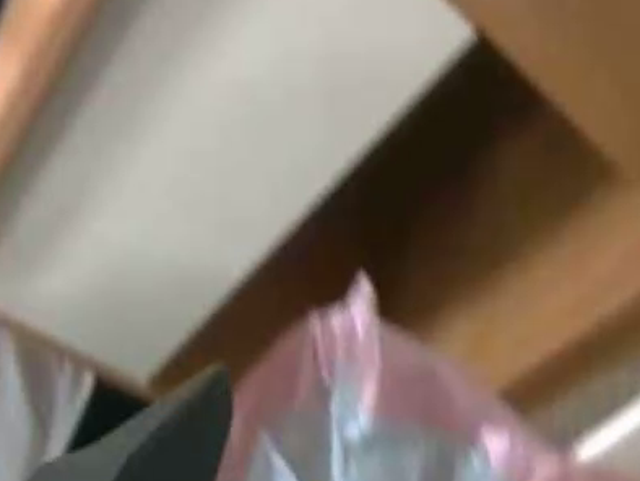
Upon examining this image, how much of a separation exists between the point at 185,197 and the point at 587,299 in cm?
28.4

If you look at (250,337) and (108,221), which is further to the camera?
(250,337)

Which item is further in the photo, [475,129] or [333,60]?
[475,129]

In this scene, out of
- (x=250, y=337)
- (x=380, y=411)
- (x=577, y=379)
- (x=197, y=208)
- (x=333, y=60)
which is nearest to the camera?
(x=380, y=411)

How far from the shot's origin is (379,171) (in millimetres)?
869

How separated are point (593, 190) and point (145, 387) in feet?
1.18

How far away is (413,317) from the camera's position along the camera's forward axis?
73.6 centimetres

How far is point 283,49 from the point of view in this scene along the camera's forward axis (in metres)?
0.42

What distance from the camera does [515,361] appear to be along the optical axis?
606 mm

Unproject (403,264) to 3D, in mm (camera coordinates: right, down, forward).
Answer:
(83, 17, 772)

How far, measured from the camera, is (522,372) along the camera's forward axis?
1.954 feet

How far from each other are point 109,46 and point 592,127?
25.4 cm

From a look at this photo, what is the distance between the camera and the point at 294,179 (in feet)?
1.56

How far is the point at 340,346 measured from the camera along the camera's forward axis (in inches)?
11.65

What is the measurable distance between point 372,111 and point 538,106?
0.958 ft

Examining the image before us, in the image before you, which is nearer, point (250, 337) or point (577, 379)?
point (577, 379)

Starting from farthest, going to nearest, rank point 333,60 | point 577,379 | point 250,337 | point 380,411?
point 250,337 → point 577,379 → point 333,60 → point 380,411

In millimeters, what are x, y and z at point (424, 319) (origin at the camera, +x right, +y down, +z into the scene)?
(97, 54, 720)

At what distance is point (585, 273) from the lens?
569mm

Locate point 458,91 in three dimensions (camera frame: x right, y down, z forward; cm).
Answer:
(14.0, -11.2, 79.1)

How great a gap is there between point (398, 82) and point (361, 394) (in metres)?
0.18

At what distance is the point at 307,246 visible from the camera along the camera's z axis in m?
0.80

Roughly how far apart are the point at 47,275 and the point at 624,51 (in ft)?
1.26
